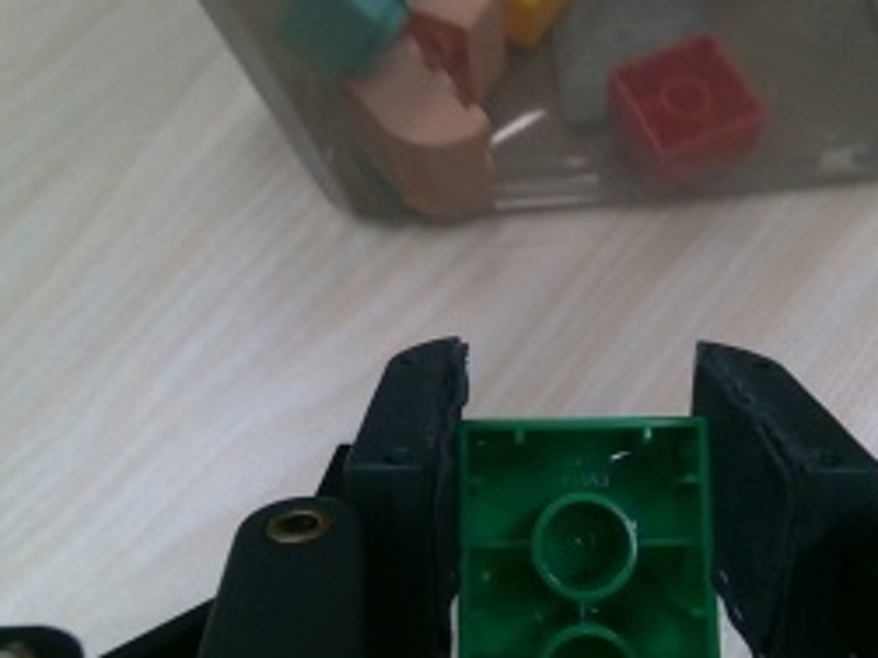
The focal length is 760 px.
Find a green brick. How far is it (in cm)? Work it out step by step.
Location: (589, 638)
Edge pixels: (459, 602), (715, 602)
Apparent size = 715 - 459 = 256 px
Physical size: about 2.8 cm
Depth = focal length * physical size / apparent size = 760 * 2.8 / 256 = 8.3 cm
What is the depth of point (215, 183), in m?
0.23
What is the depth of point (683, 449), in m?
0.09
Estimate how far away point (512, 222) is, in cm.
22.5
